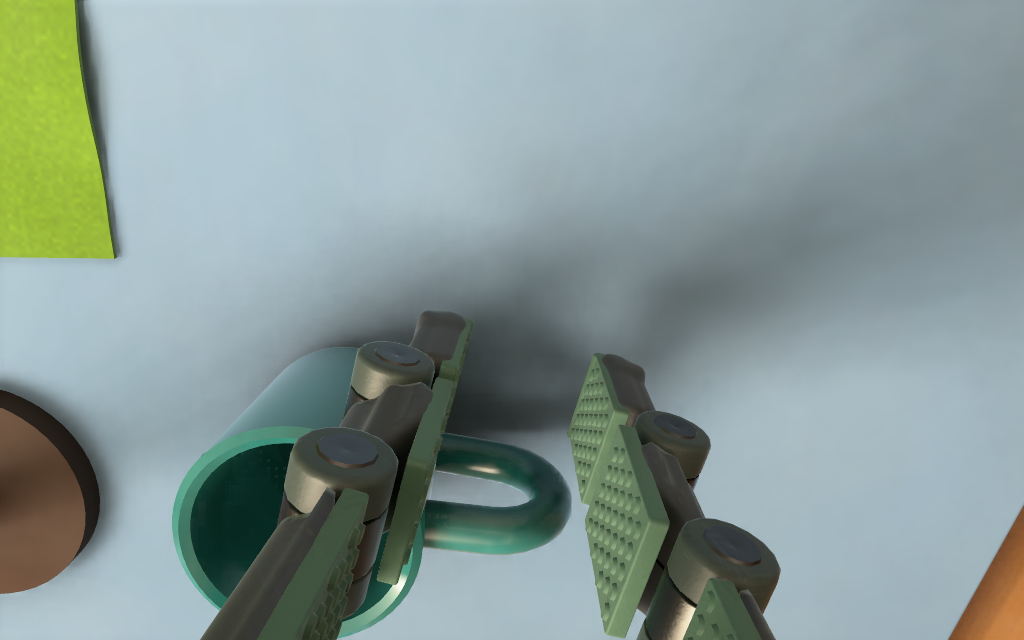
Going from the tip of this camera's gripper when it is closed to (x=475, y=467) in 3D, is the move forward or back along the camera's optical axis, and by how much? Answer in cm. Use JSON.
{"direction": "forward", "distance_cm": 3.3}

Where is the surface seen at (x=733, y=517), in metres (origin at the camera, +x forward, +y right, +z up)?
(0.228, 0.069, -0.061)

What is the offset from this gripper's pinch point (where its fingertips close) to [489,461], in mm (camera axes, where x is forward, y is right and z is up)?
(32, -8, -17)

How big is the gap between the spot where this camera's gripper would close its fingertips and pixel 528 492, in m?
0.03

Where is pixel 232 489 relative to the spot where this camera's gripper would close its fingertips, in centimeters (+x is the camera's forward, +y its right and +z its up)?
(1.7, -7.3, -2.1)

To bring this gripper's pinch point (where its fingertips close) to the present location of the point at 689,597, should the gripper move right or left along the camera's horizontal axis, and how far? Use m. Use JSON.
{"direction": "right", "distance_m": 0.024}

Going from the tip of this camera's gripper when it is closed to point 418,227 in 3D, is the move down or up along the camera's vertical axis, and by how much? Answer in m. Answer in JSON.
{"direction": "up", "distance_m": 0.047}

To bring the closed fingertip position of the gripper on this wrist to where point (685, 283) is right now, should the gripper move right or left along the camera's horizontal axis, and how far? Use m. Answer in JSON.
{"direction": "right", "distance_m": 0.046}

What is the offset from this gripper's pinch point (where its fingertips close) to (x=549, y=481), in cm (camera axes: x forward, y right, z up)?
(1.9, 0.7, -2.0)

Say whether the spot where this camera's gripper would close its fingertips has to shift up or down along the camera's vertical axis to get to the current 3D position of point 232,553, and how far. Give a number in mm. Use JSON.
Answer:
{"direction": "down", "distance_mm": 35}

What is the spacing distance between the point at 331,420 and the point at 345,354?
42 mm

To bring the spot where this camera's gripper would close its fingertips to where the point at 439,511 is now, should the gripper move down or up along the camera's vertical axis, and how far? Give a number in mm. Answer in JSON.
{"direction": "down", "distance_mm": 23}

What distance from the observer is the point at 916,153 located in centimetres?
19.3

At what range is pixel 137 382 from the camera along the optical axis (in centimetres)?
21.7

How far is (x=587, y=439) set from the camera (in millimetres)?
168

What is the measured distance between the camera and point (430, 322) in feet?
0.57

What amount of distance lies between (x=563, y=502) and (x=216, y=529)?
0.08 meters

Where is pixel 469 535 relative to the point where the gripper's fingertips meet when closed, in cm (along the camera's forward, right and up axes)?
(0.0, -1.2, -2.8)

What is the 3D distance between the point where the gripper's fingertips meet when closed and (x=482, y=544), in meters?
0.03
